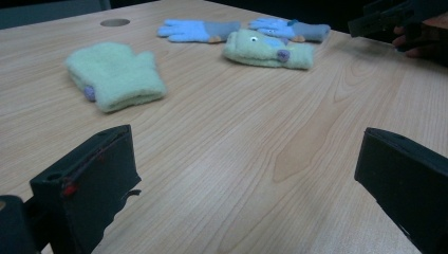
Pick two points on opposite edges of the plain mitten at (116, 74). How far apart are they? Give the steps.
Actual size ≈ 7.8 cm
Edge pixels: (79, 87), (155, 62)
Size in the image = √((155 - 79)² + (87 - 62)²) = 80 px
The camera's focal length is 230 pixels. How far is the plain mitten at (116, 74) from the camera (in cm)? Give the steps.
Distance = focal length × actual size / size in the image = 230 × 7.8 / 80 = 22.4 cm
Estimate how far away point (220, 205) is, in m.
0.140
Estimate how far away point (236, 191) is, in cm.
14.8
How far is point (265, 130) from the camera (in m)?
0.196
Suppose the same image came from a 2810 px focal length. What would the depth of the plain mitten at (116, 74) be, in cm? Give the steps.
Distance = focal length × actual size / size in the image = 2810 × 7.8 / 80 = 274.0 cm
